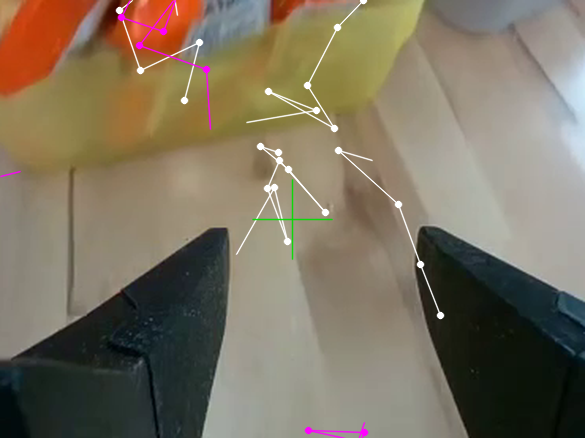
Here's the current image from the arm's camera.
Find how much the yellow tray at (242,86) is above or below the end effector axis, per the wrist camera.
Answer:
up 1.6cm
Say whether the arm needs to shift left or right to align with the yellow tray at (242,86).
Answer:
left
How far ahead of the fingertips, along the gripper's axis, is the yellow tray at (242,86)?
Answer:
10.5cm
